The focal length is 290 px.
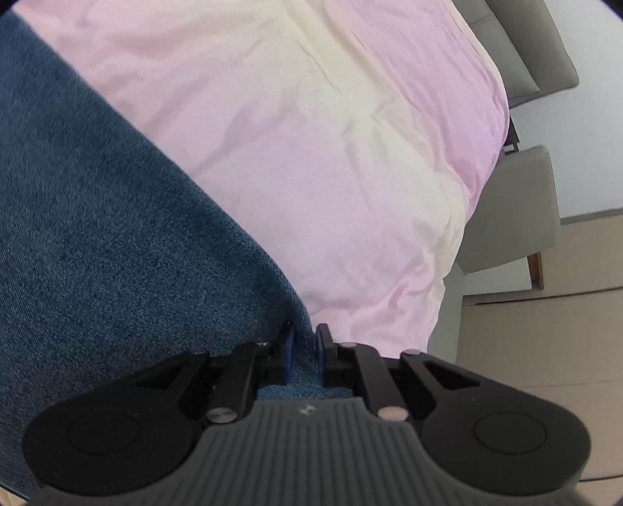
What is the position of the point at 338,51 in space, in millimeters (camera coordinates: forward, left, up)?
(270, -30, 244)

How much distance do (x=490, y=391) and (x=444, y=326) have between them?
0.792m

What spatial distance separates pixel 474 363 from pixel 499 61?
49.83 inches

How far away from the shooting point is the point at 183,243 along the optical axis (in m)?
0.133

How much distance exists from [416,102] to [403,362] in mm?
402

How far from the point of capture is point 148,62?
14.2 cm

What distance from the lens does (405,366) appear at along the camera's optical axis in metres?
0.083

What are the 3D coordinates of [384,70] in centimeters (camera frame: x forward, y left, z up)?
(32.1, -9.9, 25.8)

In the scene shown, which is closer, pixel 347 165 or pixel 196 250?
pixel 196 250

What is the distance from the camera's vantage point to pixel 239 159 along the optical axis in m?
0.186

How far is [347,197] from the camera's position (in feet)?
0.811

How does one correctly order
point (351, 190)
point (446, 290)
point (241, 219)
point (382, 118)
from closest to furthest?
point (241, 219), point (351, 190), point (382, 118), point (446, 290)

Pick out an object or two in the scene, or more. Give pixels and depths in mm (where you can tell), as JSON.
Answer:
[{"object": "pants", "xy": [97, 234], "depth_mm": 105}, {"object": "grey chair", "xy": [514, 210], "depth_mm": 723}, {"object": "sheet", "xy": [331, 136], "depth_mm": 247}, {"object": "light wooden floor", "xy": [565, 331]}]

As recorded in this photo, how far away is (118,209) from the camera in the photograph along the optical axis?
0.368 ft

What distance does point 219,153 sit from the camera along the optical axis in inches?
6.92

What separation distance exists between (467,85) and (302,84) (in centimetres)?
40.3

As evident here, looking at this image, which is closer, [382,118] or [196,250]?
[196,250]

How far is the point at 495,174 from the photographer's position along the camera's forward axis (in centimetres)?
65.6
